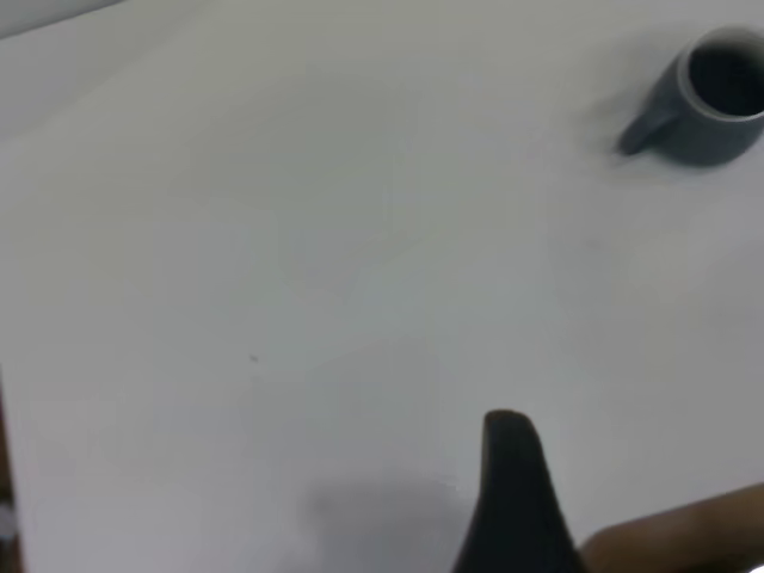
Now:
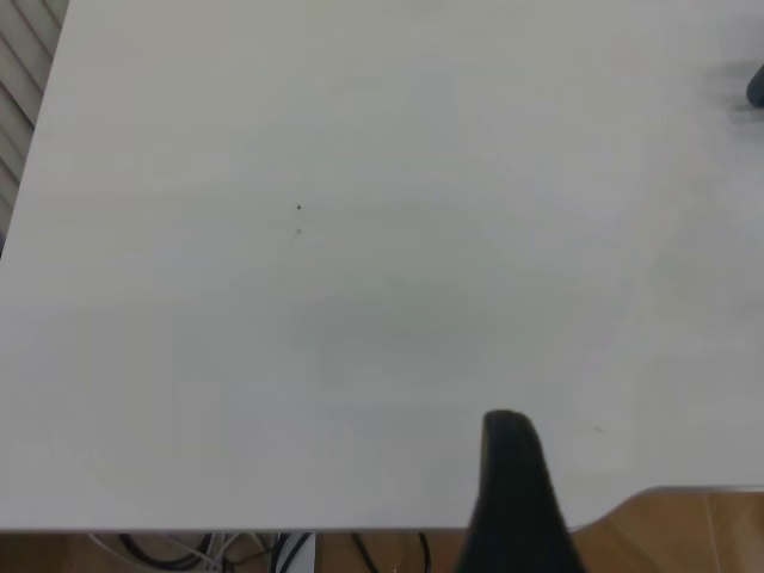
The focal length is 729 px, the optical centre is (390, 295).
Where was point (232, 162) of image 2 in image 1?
[180, 332]
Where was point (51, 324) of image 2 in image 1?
[81, 530]
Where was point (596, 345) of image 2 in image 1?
[532, 421]
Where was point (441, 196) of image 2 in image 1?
[371, 315]
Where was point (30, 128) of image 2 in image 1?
out of view
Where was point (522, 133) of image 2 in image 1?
[424, 232]
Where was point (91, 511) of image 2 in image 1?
out of view
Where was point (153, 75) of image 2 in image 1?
[79, 262]
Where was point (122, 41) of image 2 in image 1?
[37, 232]
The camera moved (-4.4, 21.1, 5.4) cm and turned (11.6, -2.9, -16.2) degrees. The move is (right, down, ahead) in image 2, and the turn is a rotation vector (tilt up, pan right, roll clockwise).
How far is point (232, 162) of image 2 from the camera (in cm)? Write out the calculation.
Match in image 1: (180, 332)
Lens distortion: small
With the camera's turn undone = (180, 332) rotated by (-11.6, 2.9, 16.2) degrees = (192, 424)
Shift in y = 424 - 162 = 262 px
Pixels from centre = 424 - 295 = 129 px
Depth = (focal length * move down - pixels from centre * move ahead) / shift = (729 * 21.1 - 129 * 5.4) / 262 = (15381.9 - 696.6) / 262 = 14685.3 / 262 = 56.1 cm
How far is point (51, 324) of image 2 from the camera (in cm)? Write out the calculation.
Match in image 1: (81, 530)
Lens distortion: small
With the camera's turn undone = (81, 530) rotated by (-11.6, 2.9, 16.2) degrees = (24, 597)
Shift in y = 597 - 324 = 273 px
Pixels from centre = 597 - 295 = 302 px
Depth = (focal length * move down - pixels from centre * move ahead) / shift = (729 * 21.1 - 302 * 5.4) / 273 = (15381.9 - 1630.8) / 273 = 13751.1 / 273 = 50.4 cm
